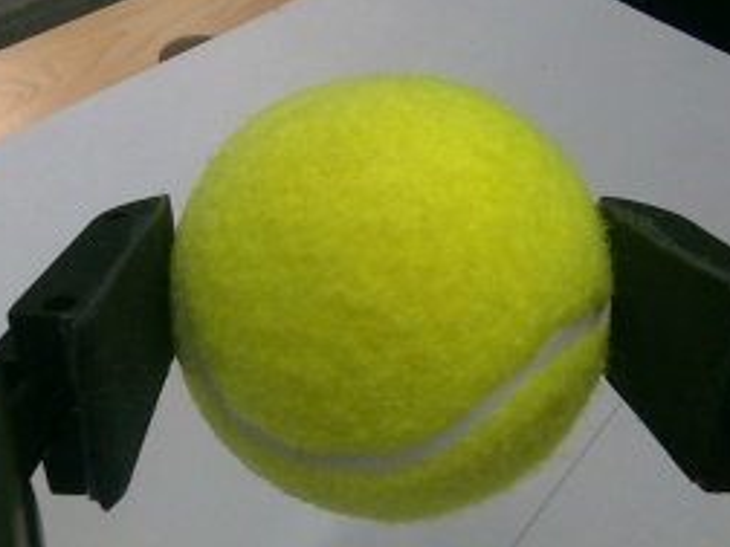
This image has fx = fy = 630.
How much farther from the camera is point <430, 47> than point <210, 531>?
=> 19.6 centimeters
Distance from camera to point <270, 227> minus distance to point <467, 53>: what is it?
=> -33.7 centimeters
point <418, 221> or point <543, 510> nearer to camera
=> point <418, 221>
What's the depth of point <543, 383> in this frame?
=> 7.1 centimeters
